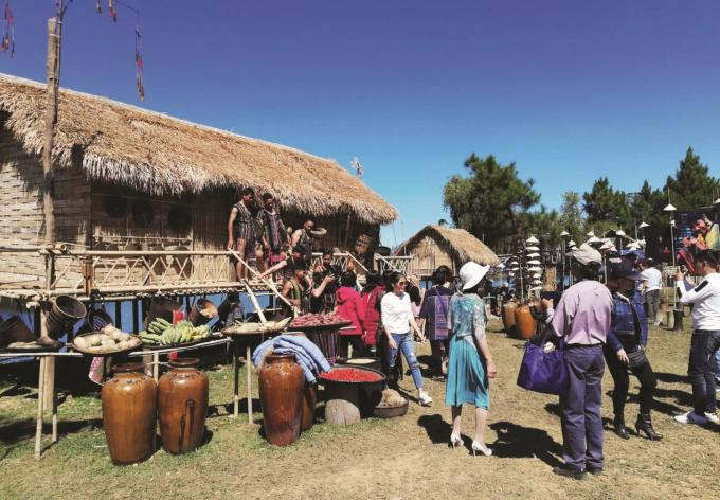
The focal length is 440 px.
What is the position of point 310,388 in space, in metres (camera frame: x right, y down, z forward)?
(-0.59, 1.66, 5.31)

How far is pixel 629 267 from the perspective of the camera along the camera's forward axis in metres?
4.73

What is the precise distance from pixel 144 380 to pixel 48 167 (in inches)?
214

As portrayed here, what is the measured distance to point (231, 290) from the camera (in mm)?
8641

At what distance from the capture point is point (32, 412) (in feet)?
20.3

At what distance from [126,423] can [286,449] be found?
64.8 inches

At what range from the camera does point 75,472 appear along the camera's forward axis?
4367mm

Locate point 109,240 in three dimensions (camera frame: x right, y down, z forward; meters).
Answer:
(-5.33, -0.19, 9.42)

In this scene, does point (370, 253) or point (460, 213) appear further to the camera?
point (460, 213)

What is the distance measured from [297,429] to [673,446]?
13.4ft

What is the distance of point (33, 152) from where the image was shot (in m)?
9.48

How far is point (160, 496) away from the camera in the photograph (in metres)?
3.89

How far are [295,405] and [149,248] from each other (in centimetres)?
675

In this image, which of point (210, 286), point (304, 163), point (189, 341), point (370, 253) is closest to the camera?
point (189, 341)

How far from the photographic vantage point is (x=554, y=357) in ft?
13.4

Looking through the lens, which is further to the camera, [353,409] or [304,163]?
[304,163]

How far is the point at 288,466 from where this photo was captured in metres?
4.42

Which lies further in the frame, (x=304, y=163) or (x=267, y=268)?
(x=304, y=163)

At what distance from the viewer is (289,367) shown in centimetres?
492

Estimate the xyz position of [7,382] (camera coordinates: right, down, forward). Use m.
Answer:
(-6.15, 2.32, 7.73)

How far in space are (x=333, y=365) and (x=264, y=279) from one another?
245 centimetres

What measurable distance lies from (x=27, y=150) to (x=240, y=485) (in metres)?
8.65

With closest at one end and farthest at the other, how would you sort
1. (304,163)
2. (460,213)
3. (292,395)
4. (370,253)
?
(292,395), (370,253), (304,163), (460,213)
